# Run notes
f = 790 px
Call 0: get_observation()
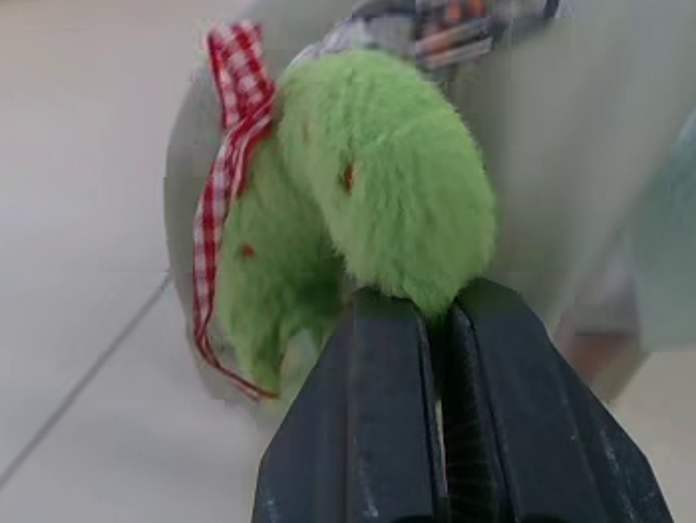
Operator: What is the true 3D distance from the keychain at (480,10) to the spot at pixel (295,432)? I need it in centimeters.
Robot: 7.2cm
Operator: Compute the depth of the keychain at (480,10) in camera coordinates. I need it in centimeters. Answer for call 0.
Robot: 11.3cm
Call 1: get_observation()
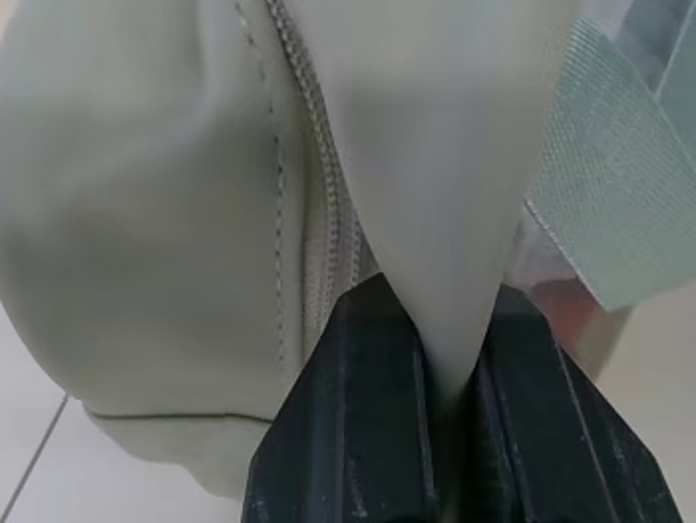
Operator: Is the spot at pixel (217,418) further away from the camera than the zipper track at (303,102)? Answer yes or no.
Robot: yes
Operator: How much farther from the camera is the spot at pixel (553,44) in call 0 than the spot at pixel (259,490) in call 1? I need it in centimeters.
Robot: 5.0cm
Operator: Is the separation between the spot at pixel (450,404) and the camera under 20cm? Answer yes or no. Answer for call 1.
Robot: yes
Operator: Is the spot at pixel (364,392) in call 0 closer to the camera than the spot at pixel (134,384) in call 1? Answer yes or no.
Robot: yes
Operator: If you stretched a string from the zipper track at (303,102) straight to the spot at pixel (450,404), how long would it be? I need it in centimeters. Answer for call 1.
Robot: 3.8cm
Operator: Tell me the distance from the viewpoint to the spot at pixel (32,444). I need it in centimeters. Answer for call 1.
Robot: 22.9cm
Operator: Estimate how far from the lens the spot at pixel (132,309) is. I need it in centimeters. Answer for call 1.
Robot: 10.8cm
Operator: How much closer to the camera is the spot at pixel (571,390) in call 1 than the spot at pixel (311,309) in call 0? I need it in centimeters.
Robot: 4.5cm
